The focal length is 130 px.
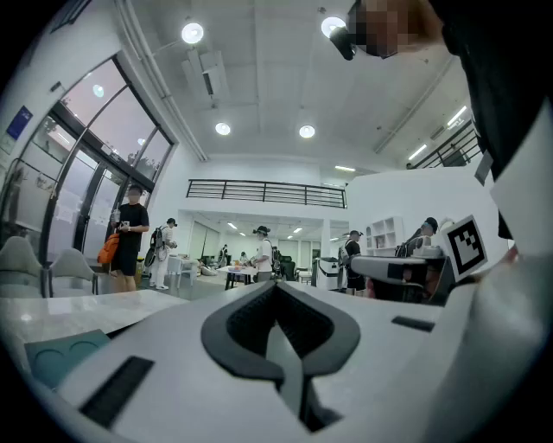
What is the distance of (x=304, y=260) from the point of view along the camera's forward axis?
6.901 metres

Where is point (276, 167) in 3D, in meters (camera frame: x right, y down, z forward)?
(0.057, -2.131, 5.115)

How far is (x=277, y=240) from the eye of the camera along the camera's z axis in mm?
7209

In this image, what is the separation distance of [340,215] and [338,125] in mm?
3558

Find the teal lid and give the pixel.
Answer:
(60, 358)

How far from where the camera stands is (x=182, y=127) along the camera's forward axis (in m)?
3.291

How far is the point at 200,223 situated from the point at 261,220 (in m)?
3.483

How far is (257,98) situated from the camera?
332.6cm

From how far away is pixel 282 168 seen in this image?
512.3 cm

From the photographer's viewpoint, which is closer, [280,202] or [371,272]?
[371,272]

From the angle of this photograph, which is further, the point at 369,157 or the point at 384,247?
the point at 369,157

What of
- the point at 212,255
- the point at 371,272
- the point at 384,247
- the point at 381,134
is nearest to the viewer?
the point at 371,272

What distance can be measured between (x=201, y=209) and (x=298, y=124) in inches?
191.16

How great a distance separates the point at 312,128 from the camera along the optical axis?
3.615 metres

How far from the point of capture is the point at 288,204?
4643 mm

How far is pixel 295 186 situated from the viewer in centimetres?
483.2

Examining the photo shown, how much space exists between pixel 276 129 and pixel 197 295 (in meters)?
6.067

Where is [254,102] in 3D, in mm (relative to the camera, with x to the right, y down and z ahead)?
(-706, -3929, 3486)
